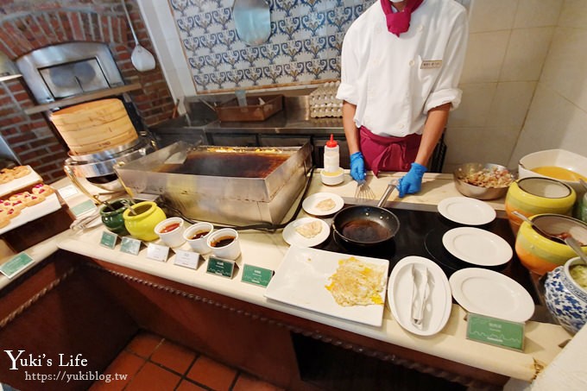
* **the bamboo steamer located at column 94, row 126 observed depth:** 126.0 cm
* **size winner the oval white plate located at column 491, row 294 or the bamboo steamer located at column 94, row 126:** The bamboo steamer
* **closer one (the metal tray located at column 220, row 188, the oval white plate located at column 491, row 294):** The oval white plate
